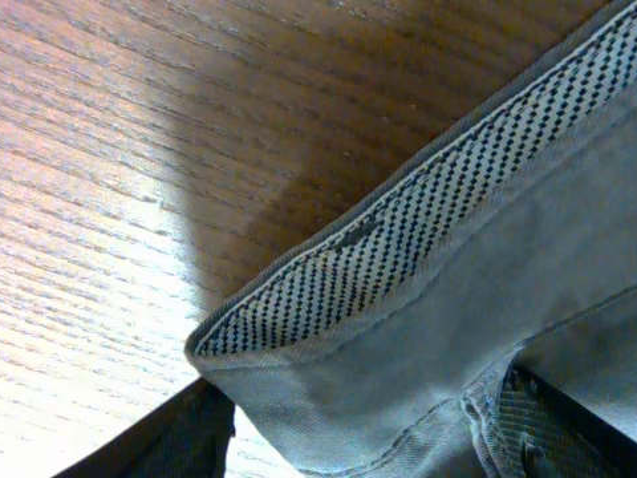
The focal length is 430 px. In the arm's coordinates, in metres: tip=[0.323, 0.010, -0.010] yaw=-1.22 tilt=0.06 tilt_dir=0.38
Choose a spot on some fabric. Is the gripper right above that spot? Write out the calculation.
Fabric: at (599, 278)
Where the gripper would land: (363, 392)
Error right in the image: about 0.046 m
Error up in the image: about 0.029 m
Image right, in the arm's axes = (cos(yaw), sin(yaw)) = (cos(-1.22), sin(-1.22)) = (0.344, -0.939)
Image up, in the arm's axes = (-sin(yaw), cos(yaw)) = (0.939, 0.344)
Move = error right * image right + error up * image up = 0.046 * (0.344, -0.939) + 0.029 * (0.939, 0.344) = (0.043, -0.033) m
Goal = tip + move = (0.323, 0.010) + (0.043, -0.033) = (0.366, -0.023) m
Length of the move = sqrt(0.043^2 + (-0.033)^2) = 0.054 m
Lined up (within 0.02 m)? 0.054 >= 0.02, so no
